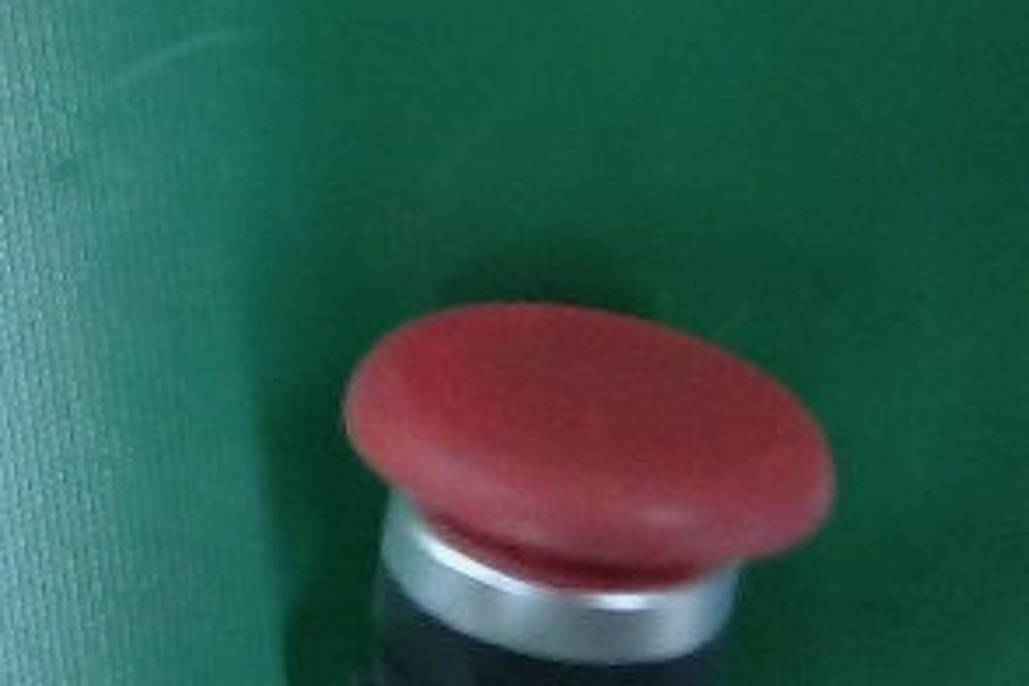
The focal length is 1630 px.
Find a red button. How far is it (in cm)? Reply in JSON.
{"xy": [589, 449], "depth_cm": 13.0}
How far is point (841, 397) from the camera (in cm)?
15.2
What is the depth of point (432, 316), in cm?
14.6
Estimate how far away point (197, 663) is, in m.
0.161
